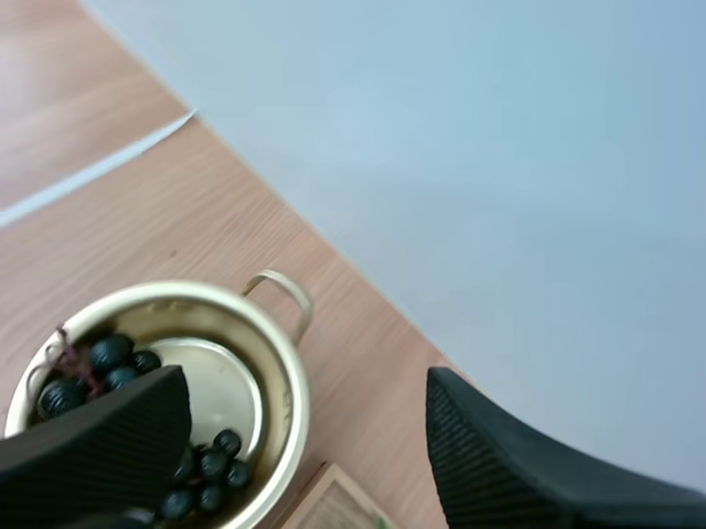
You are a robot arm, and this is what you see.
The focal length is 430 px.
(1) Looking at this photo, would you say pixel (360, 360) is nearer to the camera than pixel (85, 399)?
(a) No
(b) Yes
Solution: (a)
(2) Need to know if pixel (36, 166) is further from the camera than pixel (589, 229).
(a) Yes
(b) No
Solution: (a)
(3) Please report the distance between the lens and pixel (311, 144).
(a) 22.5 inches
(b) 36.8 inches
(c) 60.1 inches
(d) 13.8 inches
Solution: (d)
